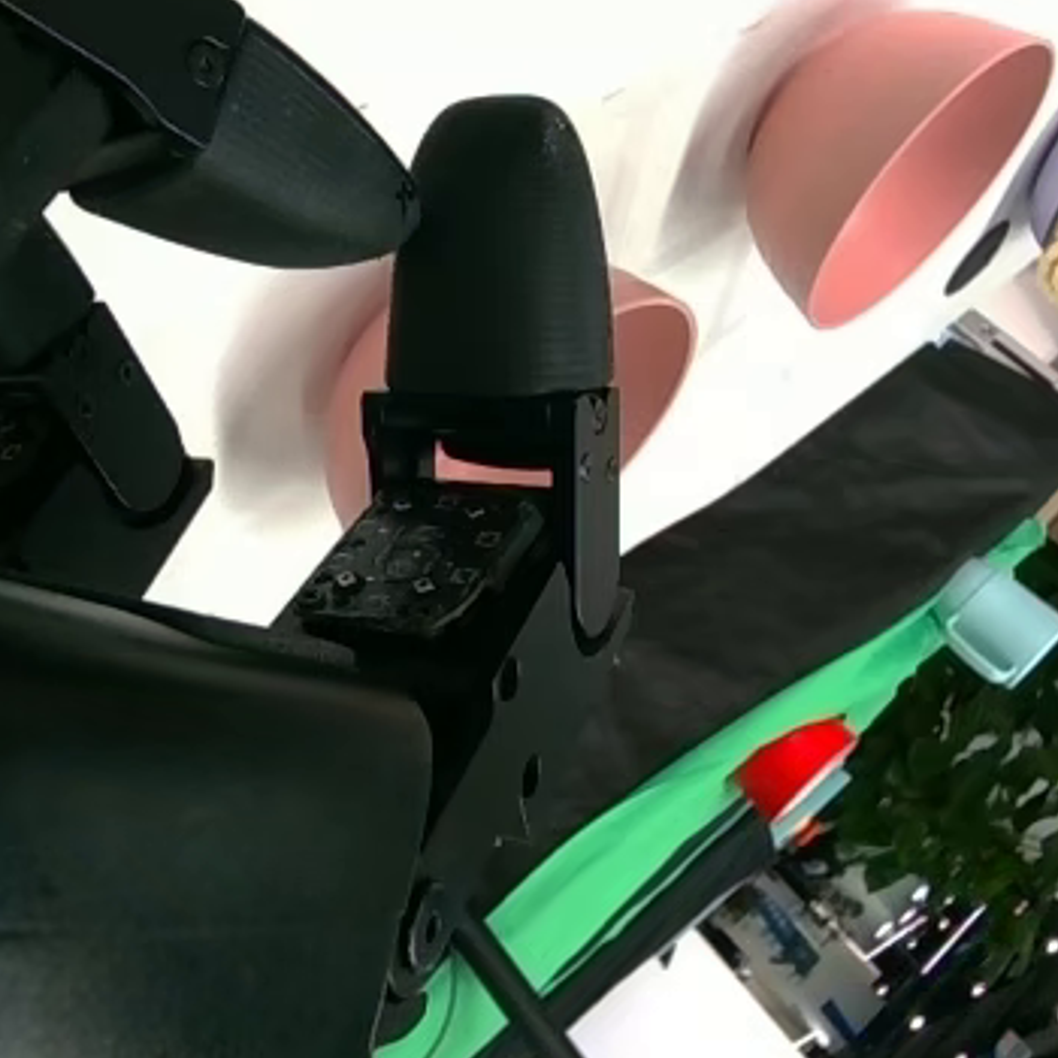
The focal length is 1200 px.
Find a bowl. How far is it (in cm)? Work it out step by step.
Pixel: (896, 122)
Edges: (766, 259), (1001, 24)
Span in pixels = sqrt((1001 - 766)^2 + (259 - 24)^2) = 332 px
Actual span: about 10.1 cm
Depth = focal length * actual span / span in pixels = 1200 * 10.1 / 332 = 36.5 cm
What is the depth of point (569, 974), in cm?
119.0
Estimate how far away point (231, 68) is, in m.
0.093
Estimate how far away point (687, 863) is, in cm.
114.2
